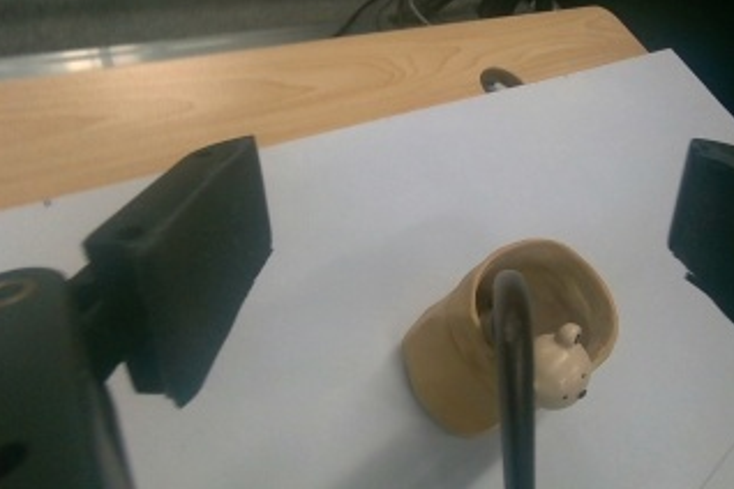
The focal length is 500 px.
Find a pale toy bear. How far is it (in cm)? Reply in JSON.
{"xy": [557, 363], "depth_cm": 18.0}
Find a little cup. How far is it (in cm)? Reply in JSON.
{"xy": [492, 360], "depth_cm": 20.0}
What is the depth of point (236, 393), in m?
0.228
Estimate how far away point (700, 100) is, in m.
0.534
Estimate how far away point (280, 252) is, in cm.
27.2
